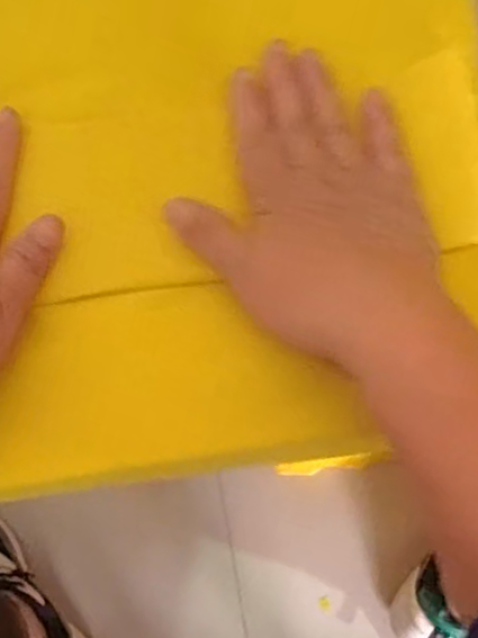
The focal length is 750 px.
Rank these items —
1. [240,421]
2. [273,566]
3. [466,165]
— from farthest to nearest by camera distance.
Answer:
[273,566], [466,165], [240,421]

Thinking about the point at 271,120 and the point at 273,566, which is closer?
the point at 271,120

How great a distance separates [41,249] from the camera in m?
0.343

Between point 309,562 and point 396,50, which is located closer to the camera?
point 396,50

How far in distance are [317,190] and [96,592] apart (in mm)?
565

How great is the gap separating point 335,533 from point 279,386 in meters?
0.492

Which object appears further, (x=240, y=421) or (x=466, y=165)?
(x=466, y=165)

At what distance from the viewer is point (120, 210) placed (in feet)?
1.201

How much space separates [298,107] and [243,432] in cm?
15.9

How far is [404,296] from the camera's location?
0.320 metres

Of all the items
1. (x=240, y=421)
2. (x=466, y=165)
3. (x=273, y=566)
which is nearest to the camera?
(x=240, y=421)

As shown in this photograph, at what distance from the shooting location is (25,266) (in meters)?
0.339

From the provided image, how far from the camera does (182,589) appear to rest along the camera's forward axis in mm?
765

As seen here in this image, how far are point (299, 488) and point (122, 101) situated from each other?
51.2 centimetres

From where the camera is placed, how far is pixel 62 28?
0.392 m

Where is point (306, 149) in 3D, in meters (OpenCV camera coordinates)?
(0.030, -0.076, 0.369)

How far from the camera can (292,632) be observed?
754 mm

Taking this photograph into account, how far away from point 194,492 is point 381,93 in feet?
1.660

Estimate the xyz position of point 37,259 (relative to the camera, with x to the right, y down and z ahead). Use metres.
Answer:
(-0.092, -0.026, 0.342)

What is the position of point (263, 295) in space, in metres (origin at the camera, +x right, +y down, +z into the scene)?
(0.010, -0.009, 0.332)

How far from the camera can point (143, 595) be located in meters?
0.762

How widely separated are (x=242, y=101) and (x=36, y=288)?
0.135 metres

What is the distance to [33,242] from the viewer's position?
1.119ft
